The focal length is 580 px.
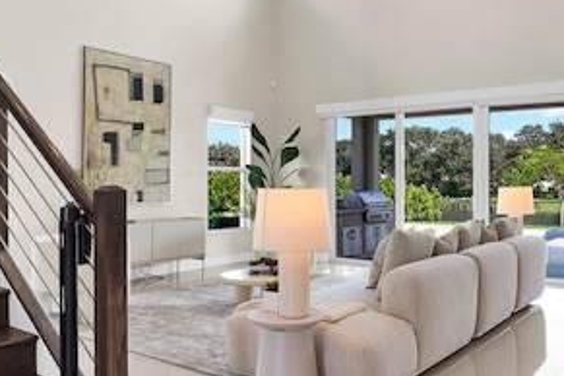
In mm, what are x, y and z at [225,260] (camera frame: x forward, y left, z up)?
(8080, 758, -1004)

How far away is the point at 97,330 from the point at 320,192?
3.78ft

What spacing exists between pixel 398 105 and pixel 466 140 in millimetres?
1009

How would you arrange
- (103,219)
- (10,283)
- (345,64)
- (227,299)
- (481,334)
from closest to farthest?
1. (103,219)
2. (10,283)
3. (481,334)
4. (227,299)
5. (345,64)

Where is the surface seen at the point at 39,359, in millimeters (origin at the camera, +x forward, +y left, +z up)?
(2606, 1050, -748)

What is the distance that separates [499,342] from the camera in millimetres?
4126

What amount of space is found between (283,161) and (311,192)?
554cm

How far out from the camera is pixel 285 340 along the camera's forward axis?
2776 mm

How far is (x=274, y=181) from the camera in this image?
8.58m

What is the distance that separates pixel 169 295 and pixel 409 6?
4.69m

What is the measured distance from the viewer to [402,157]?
7641mm

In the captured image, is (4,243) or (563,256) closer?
(4,243)

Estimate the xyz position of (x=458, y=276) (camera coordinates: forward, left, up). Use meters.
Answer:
(3.52, -1.10, -0.55)

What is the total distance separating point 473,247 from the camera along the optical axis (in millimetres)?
4213

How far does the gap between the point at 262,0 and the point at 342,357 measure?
6.84 m

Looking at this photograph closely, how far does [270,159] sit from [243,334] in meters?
5.42

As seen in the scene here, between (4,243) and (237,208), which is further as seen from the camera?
(237,208)

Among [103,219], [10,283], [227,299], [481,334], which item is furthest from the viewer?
[227,299]

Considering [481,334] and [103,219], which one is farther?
[481,334]

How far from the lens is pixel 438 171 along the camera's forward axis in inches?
290

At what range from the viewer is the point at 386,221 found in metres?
7.95

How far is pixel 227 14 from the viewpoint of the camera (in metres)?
8.05

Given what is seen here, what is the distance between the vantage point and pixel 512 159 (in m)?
6.65
